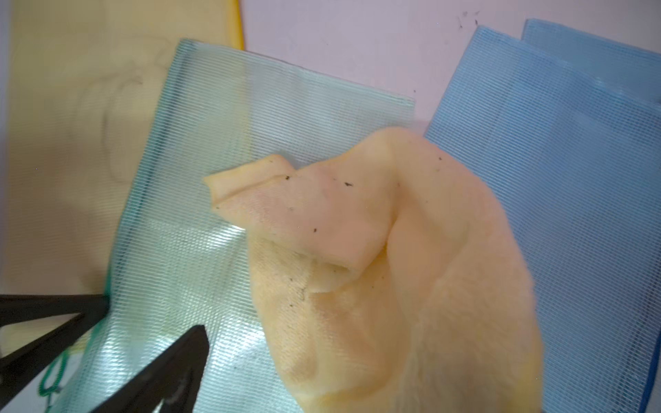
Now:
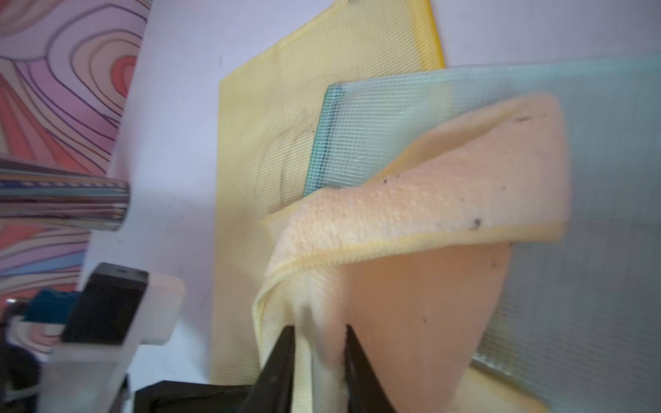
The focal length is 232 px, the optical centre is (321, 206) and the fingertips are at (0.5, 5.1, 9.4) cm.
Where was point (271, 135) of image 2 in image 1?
[92, 76]
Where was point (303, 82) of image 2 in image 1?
[130, 31]
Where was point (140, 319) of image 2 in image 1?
out of view
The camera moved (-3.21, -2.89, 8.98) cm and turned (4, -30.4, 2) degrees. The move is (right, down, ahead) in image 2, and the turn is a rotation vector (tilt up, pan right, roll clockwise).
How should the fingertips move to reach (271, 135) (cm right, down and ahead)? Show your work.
Same point in image 1: (92, 76)
Lens distortion: small
With the camera's turn undone = (92, 76) rotated by (-4, 30.4, -2) degrees = (263, 131)
Shift in x = 263 - 271 = -8 px, too small to triangulate
Depth by eye ≈ 23.4 cm
Right of the camera ≈ -5.1 cm
Down from the camera ≈ -6.7 cm
From the fingertips = (right, down, depth) - fingertips = (-5.1, -6.7, 23.4) - (0.5, 5.1, 9.4) = (-5.6, -11.8, 14.0) cm
Between the fingers? no
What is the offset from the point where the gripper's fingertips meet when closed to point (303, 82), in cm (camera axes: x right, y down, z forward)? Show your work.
Same point in image 1: (130, 31)
Lens distortion: small
With the camera's turn undone = (130, 31) rotated by (-4, 30.4, -2) degrees = (284, 92)
Shift in x = 284 - 303 = -19 px
Pixels from centre = 284 - 321 = -37 px
Depth = (focal length × move right - pixels from centre × move ahead) / shift = (232 × (-3.21) - (-37) × 8.98) / (-19) = (-744.72 - (-332.26)) / (-19) = -412.46 / (-19) = 21.7 cm
Right of the camera ≈ -1.7 cm
Down from the camera ≈ -10.9 cm
From the fingertips = (right, down, depth) - fingertips = (-1.7, -10.9, 21.7) - (0.5, 5.1, 9.4) = (-2.2, -16.0, 12.3) cm
Between the fingers? no
